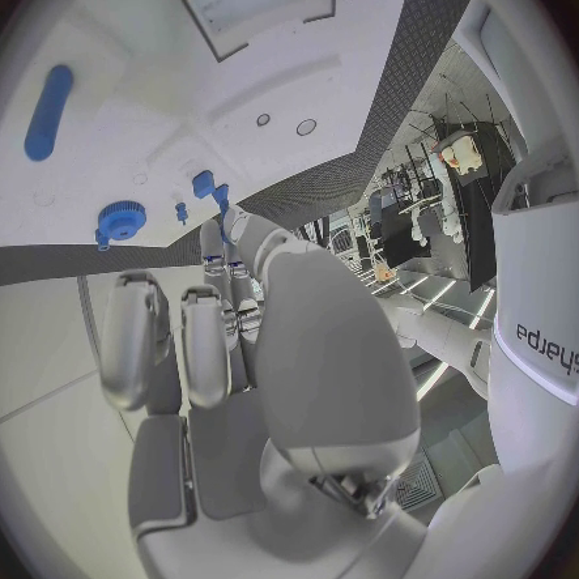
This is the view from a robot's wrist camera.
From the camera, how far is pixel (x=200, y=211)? Its depth is about 24.1 cm.
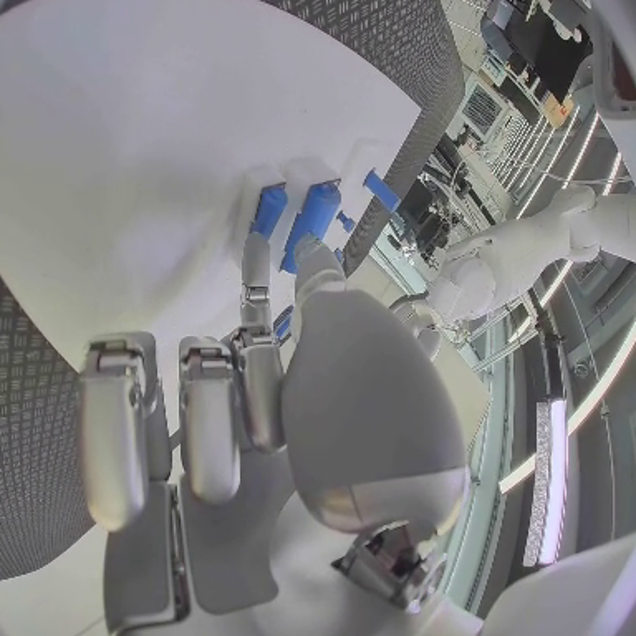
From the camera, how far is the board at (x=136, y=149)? Its depth is about 5.2 cm.
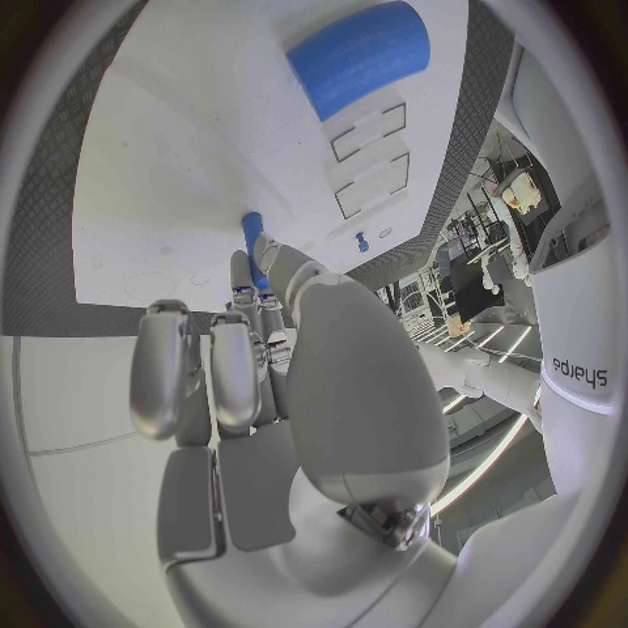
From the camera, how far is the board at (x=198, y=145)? Its depth is about 7.4 cm.
